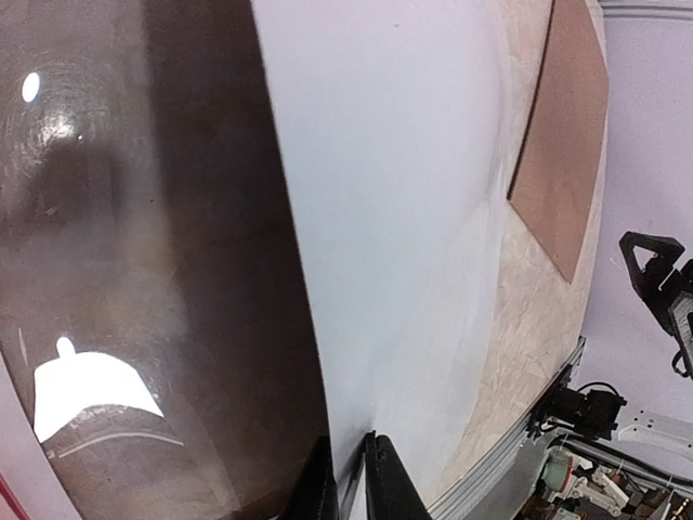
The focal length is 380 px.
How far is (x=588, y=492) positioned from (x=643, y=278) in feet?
4.43

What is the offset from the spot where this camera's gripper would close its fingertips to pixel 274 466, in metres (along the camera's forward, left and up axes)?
(0.111, 0.045, -0.073)

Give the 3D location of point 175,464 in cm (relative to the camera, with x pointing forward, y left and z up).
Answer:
(16.0, 8.6, -10.2)

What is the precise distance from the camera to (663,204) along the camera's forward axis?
578 millimetres

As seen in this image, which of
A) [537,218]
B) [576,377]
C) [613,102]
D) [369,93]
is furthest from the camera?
[576,377]

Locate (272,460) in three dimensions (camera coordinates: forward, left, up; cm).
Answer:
(20.3, 4.5, -11.9)

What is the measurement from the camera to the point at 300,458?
0.22 metres

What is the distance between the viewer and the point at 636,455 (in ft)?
2.20

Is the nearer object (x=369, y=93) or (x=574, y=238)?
(x=369, y=93)

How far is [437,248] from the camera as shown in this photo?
243 mm

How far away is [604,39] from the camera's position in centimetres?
52.3

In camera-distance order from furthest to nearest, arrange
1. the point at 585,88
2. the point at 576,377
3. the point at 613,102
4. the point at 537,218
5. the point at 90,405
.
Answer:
the point at 576,377 → the point at 613,102 → the point at 585,88 → the point at 537,218 → the point at 90,405

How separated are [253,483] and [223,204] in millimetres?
162

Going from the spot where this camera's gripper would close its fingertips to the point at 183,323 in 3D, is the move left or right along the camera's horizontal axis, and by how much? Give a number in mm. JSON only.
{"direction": "left", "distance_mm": 71}

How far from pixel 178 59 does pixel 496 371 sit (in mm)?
411

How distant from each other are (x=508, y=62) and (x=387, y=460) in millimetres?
326

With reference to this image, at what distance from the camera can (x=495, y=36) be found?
0.851 ft

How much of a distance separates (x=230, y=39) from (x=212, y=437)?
0.19 metres

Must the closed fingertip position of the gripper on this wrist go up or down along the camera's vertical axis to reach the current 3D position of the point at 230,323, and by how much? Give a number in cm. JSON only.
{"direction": "up", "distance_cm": 2.2}

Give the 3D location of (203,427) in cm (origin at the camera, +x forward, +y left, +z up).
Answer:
(16.8, 7.2, -8.2)

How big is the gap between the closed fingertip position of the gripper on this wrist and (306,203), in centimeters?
10.1

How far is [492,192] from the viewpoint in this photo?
0.30 metres

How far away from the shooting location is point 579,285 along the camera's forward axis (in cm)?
59.7

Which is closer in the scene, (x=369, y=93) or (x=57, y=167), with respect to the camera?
(x=57, y=167)

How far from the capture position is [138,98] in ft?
0.39

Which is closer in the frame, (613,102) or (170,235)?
(170,235)

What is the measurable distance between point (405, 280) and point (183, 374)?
13.0 cm
